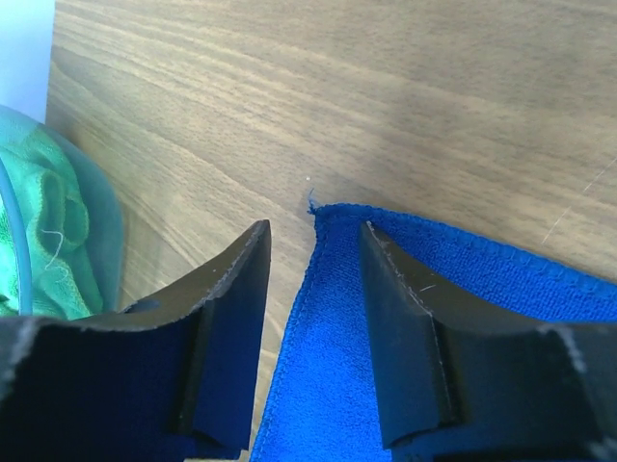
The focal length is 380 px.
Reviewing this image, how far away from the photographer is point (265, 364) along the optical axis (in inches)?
7.53

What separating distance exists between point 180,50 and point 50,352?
0.213 meters

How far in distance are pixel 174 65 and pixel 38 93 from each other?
184mm

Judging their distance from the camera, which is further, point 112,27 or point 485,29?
point 112,27

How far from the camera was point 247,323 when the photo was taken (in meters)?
0.104

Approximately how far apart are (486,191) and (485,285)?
1.31 inches

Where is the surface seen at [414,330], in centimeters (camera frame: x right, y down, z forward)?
(1.9, 1.9, 7.1)

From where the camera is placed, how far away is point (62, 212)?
0.250 meters

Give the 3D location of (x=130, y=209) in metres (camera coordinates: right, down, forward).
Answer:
(-0.125, -0.015, 0.254)

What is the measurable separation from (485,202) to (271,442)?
154 mm

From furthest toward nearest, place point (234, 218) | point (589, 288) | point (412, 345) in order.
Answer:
1. point (234, 218)
2. point (589, 288)
3. point (412, 345)

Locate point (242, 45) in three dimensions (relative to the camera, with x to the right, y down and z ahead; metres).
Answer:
(-0.036, -0.092, 0.186)

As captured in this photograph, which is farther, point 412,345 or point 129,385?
point 412,345

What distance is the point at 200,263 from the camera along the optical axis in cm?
21.7

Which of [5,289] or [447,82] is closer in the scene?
[447,82]

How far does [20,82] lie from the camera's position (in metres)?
0.310

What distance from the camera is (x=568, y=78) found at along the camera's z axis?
12.0 centimetres

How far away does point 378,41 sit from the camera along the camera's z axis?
0.151m

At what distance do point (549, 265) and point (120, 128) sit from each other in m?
0.258

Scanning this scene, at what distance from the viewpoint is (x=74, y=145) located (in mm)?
289

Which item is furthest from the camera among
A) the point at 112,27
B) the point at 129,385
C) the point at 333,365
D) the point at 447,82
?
the point at 112,27

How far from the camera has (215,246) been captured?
0.686 ft

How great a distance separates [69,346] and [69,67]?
0.324m
